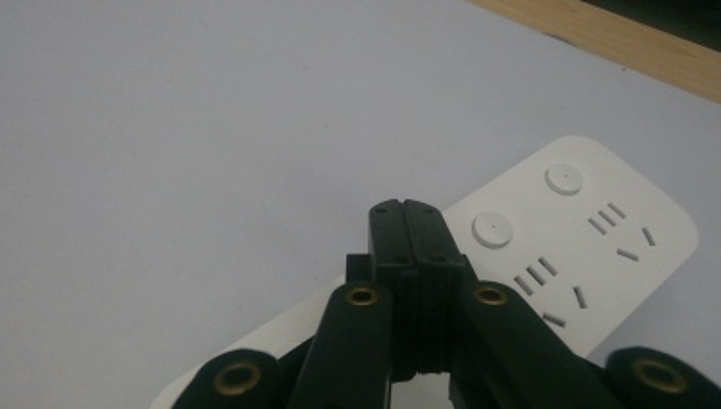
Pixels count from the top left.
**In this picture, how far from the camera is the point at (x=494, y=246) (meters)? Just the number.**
0.139

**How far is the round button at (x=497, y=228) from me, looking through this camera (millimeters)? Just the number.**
142

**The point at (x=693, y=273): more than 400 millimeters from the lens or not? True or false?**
False

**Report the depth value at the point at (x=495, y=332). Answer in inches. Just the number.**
2.4

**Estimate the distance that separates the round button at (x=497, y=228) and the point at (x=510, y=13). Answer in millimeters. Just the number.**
215

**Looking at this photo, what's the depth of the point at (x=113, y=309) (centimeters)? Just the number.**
15.2

